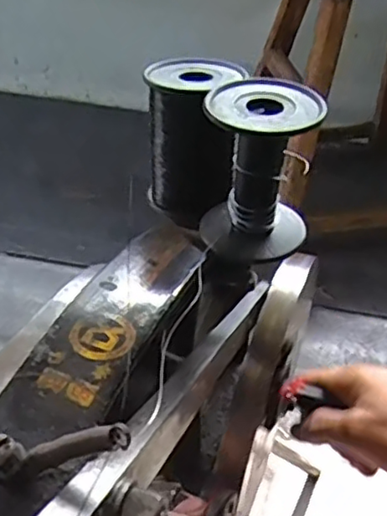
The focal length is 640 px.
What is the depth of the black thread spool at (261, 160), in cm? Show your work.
Opposite edges: (266, 78), (259, 263)
Real size ≈ 6.6 cm
Size in the image = sqrt((266 - 259)^2 + (263 - 78)^2) = 185 px
Depth = focal length * real size / size in the image = 640 * 6.6 / 185 = 22.8 cm
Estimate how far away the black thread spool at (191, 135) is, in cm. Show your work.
Opposite edges: (202, 58), (176, 223)
Real size ≈ 6.7 cm
Size in the image = sqrt((202 - 176)^2 + (223 - 58)^2) = 167 px
Depth = focal length * real size / size in the image = 640 * 6.7 / 167 = 25.7 cm
